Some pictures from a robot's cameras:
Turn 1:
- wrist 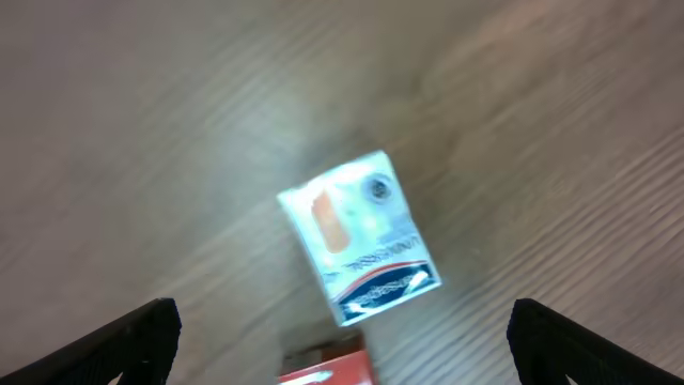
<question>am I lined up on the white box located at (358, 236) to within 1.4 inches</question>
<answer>No</answer>
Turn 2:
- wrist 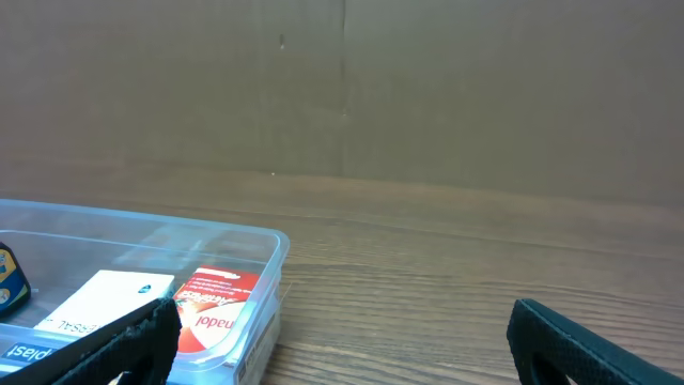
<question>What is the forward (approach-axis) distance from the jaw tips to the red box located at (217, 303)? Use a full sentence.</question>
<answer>The along-axis distance from the fingertips to the red box located at (217, 303) works out to 5.1 inches.</answer>
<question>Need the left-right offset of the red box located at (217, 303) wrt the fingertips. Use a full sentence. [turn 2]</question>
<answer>Compared with the fingertips, the red box located at (217, 303) sits off to the side by 3.6 inches left.</answer>
